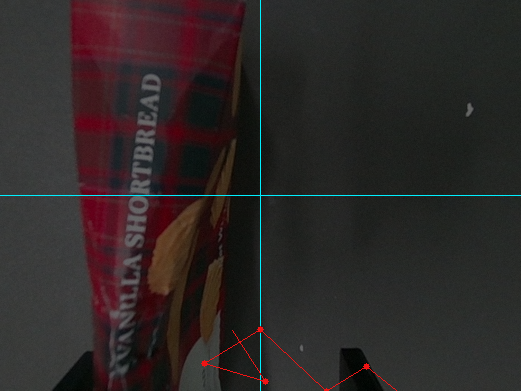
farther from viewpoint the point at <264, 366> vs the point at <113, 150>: The point at <264, 366>
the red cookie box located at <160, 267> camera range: 0.10 m
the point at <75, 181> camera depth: 0.21 m
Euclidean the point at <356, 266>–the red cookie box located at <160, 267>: 0.15 m
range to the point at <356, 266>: 0.23 m
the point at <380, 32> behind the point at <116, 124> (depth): 0.12 m
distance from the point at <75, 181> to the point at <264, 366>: 0.14 m
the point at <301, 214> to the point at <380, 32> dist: 0.10 m
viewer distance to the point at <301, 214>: 0.23 m
